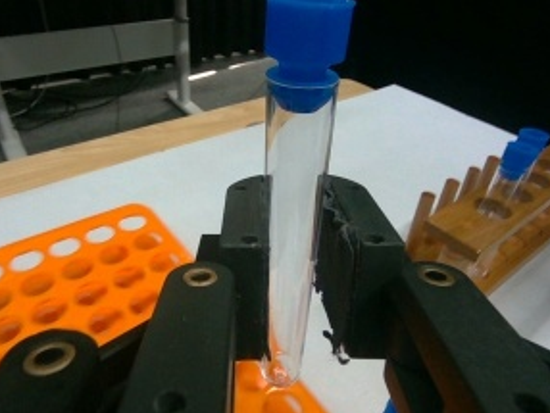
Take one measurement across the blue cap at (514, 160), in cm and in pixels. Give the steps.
Actual size ≈ 2.2 cm
Opposite edges: (504, 177), (526, 143)
Apparent size = √((526 - 504)² + (177 - 143)²) = 40 px
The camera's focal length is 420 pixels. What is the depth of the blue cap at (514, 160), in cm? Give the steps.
Depth = focal length · actual size / apparent size = 420 · 2.2 / 40 = 23.1 cm
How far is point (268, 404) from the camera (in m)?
0.189
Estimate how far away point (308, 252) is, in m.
0.085
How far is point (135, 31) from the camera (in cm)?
166.9
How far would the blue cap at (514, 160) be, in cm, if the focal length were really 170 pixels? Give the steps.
Depth = focal length · actual size / apparent size = 170 · 2.2 / 40 = 9.4 cm
